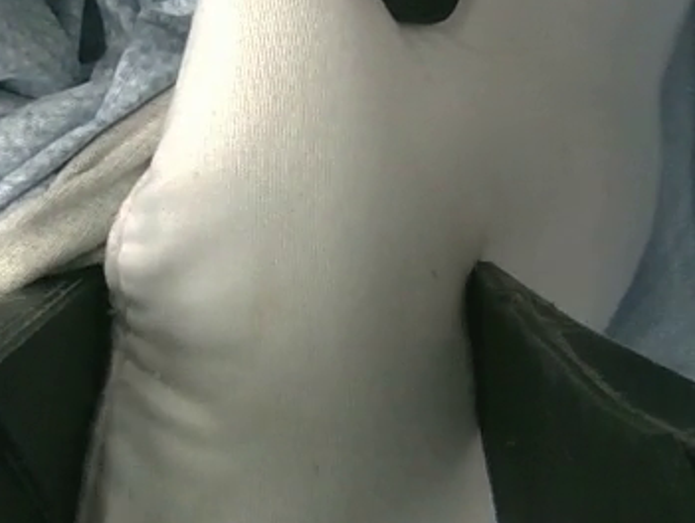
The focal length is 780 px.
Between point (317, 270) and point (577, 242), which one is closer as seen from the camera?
point (317, 270)

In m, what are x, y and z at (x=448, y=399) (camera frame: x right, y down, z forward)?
(0.016, 0.022, 0.130)

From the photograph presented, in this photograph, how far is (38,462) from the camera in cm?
11.2

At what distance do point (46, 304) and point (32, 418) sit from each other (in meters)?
0.02

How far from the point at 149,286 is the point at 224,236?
0.01 m

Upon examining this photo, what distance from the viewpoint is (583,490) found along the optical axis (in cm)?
8.9

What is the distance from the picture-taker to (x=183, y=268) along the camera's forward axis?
0.11m

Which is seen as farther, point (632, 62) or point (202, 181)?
point (632, 62)

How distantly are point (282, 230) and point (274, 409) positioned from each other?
0.088ft

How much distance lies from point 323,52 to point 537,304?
0.05 metres

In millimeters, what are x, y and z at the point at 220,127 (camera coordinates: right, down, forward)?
(-17, -18, 104)

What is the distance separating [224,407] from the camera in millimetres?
115

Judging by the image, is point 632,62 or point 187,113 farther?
point 632,62

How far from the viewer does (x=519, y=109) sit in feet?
0.42

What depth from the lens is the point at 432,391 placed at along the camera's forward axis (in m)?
0.13

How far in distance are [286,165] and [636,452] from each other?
0.06 metres

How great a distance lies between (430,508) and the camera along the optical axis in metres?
0.13

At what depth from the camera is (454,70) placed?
117 mm

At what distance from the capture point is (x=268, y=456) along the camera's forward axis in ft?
0.39

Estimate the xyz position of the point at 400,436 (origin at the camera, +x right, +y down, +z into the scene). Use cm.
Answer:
(0.8, 2.7, 12.5)

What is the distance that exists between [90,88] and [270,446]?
65 millimetres
